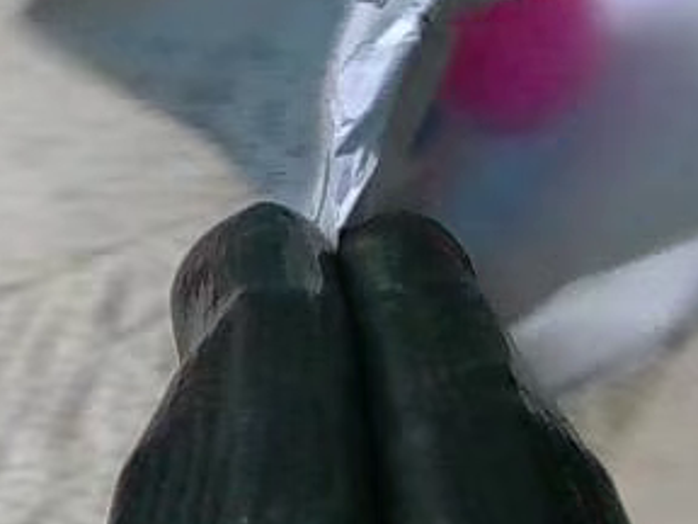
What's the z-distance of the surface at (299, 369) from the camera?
68 mm
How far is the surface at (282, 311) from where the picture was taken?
74 mm
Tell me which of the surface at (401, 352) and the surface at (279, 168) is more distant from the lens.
the surface at (279, 168)
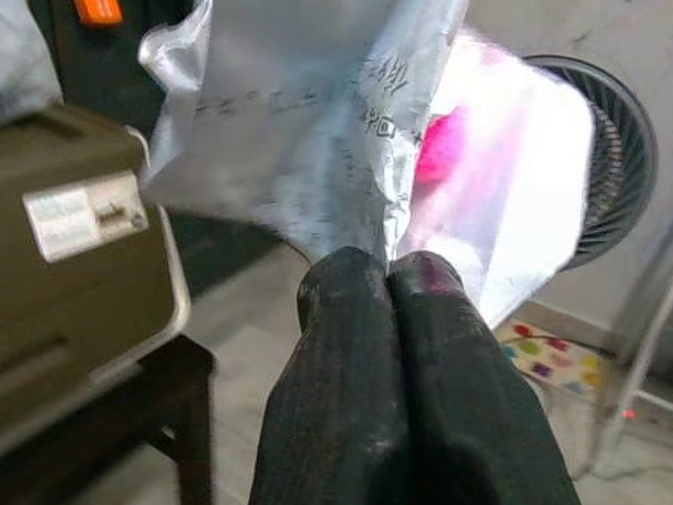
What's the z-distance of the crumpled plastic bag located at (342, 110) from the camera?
131 mm
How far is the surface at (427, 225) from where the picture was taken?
129 mm
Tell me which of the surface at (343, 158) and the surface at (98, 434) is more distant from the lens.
the surface at (98, 434)
